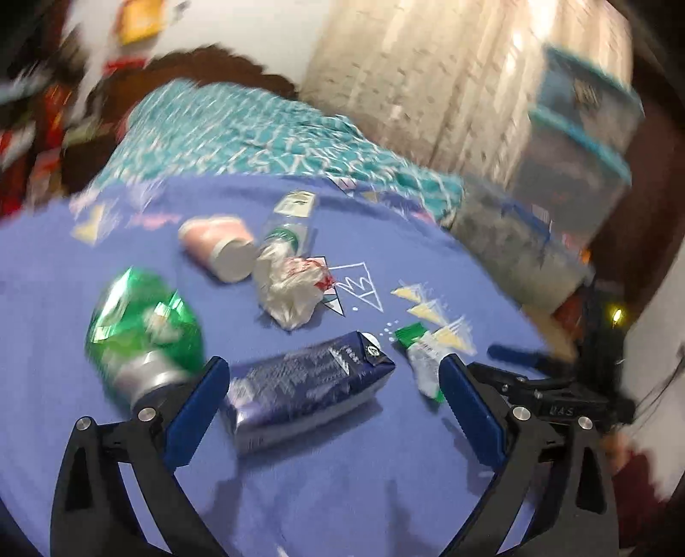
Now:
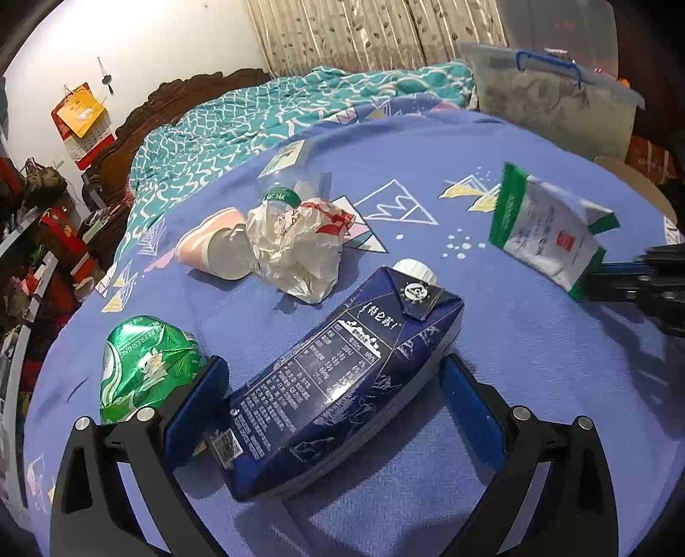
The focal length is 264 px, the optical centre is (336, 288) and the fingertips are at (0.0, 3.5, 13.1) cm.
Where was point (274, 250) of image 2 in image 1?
[277, 280]
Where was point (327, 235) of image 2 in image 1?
[319, 289]
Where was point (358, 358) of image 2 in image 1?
[336, 372]
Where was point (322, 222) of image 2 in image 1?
[320, 279]
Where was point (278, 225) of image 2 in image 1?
[288, 265]
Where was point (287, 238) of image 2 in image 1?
[293, 279]
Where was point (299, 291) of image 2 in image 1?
[280, 317]
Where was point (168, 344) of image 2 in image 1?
[176, 313]
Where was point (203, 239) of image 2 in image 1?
[217, 236]
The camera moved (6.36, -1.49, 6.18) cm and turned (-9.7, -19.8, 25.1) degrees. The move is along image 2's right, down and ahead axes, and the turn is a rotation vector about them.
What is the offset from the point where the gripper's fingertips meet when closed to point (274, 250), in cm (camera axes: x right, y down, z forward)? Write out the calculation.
Same point in image 1: (277, 280)
Lens distortion: small
Corrected for the turn = (277, 280) rotated by (9.7, 19.8, -25.1) degrees = (359, 242)
Disparity in x = 359 − 274 = 85 px
Pixels from centre = 359 − 336 = 23 px
Depth = (focal length × move right − pixels from centre × move ahead) / disparity = (264 × 6.36 − 23 × 6.18) / 85 = (1679.04 − 142.14) / 85 = 1536.9 / 85 = 18.1 cm
Right of the camera ≈ -4.4 cm
Down from the camera ≈ -2.7 cm
From the fingertips = (right, down, depth) − fingertips = (-4.4, -2.7, 18.1) − (0.0, 3.5, 13.1) = (-4.4, -6.2, 5.0) cm
Between the fingers? no
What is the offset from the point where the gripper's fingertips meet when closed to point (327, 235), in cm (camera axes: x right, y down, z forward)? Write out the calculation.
Same point in image 1: (319, 289)
Lens distortion: small
Corrected for the turn = (319, 289) rotated by (9.7, 19.8, -25.1) degrees = (402, 231)
Disparity in x = 402 − 327 = 75 px
Pixels from centre = 402 − 336 = 66 px
Depth = (focal length × move right − pixels from centre × move ahead) / disparity = (264 × 6.36 − 66 × 6.18) / 75 = (1679.04 − 407.88) / 75 = 1271.16 / 75 = 16.9 cm
Right of the camera = (x − centre x) × depth / focal length = (327 − 336) × 16.9 / 264 = -0.6 cm
Down from the camera = (y − centre y) × depth / focal length = (235 − 288) × 16.9 / 264 = -3.4 cm
From the fingertips = (right, down, depth) − fingertips = (-0.6, -3.4, 16.9) − (0.0, 3.5, 13.1) = (-0.6, -6.9, 3.8) cm
Between the fingers? no
